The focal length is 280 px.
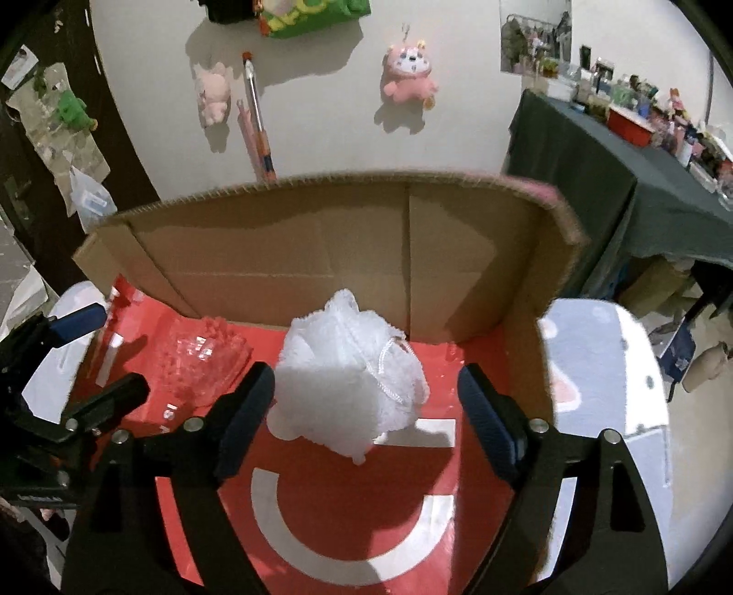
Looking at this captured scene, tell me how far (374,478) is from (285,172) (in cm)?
124.9

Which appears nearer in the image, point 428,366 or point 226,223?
point 226,223

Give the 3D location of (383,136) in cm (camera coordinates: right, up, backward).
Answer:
(7.6, 60.9, -98.9)

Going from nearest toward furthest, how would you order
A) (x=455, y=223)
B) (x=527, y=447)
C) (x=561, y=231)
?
(x=527, y=447), (x=561, y=231), (x=455, y=223)

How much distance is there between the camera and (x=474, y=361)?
19.6 centimetres

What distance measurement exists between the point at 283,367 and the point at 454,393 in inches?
4.70

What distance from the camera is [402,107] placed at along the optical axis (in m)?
0.883

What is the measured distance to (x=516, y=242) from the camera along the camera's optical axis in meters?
0.128

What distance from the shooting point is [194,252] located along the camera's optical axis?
177 mm

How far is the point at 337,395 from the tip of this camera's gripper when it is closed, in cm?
2.6

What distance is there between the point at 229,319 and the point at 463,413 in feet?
0.713

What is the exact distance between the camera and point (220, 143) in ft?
3.394

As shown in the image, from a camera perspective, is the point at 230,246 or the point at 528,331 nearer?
the point at 528,331

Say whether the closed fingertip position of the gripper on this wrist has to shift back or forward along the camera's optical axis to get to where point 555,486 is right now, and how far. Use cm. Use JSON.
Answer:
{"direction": "back", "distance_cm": 8.5}

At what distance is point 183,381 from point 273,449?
8.3cm

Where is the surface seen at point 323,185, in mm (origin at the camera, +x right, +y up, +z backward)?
(-19, 50, -124)

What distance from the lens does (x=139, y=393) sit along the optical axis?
97 millimetres

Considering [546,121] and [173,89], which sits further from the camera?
[173,89]

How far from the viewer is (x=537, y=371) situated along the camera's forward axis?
4.71 inches

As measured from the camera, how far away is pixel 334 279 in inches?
6.97

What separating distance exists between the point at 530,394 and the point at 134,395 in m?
0.199

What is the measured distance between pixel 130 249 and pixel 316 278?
0.584 ft

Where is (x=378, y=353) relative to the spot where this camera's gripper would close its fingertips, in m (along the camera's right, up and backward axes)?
(0.007, 0.003, -0.025)

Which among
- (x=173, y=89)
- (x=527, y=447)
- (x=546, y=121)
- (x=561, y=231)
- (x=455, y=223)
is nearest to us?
(x=527, y=447)

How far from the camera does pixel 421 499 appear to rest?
144 millimetres

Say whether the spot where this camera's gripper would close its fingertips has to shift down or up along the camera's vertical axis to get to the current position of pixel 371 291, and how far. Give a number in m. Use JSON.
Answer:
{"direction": "up", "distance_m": 0.036}

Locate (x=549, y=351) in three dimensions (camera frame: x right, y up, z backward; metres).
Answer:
(0.152, -0.050, -0.193)
